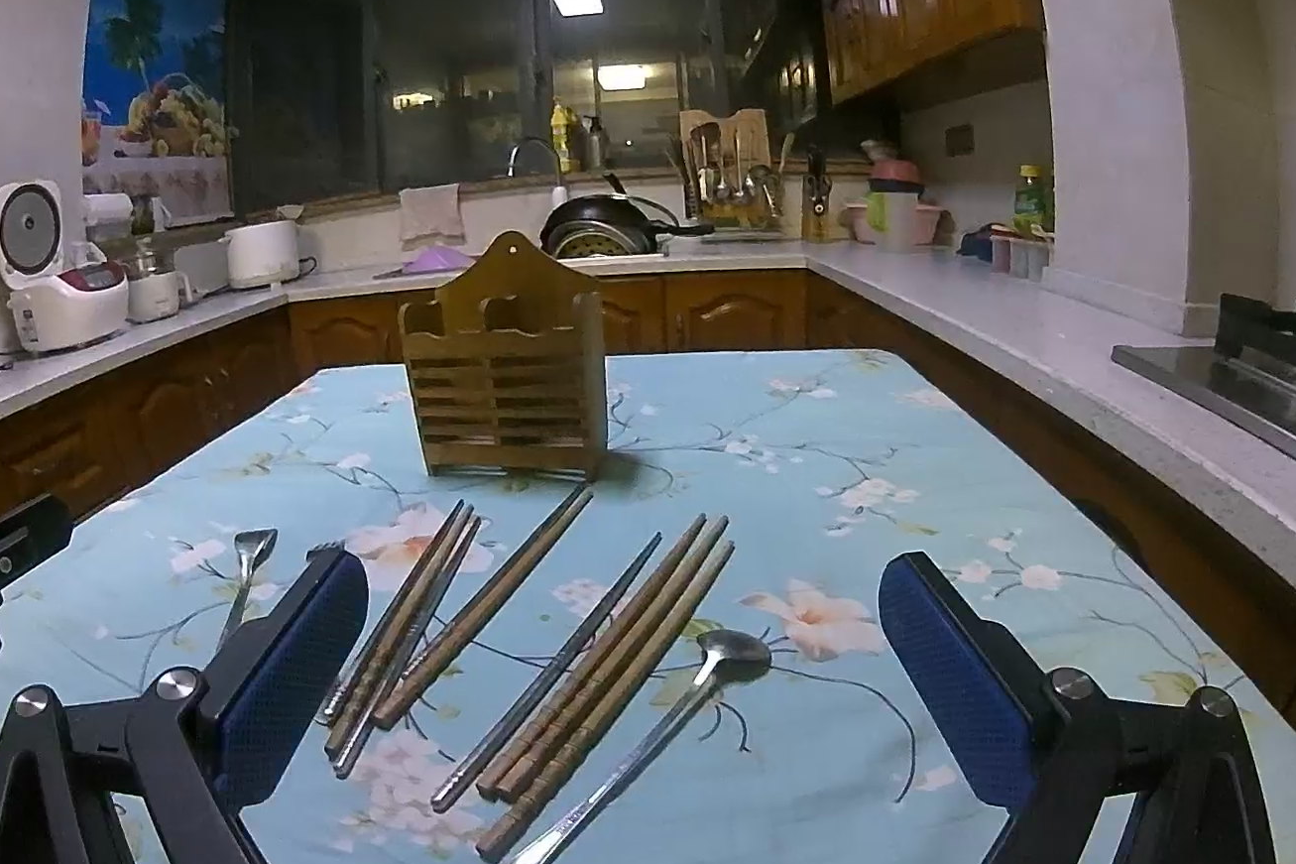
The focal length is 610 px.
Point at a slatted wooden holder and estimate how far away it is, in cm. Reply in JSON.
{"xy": [507, 346], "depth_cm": 43.6}
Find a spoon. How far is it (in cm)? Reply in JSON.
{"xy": [733, 656], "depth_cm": 25.9}
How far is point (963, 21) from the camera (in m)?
0.912
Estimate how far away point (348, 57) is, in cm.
200.7
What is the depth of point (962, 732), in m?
0.069
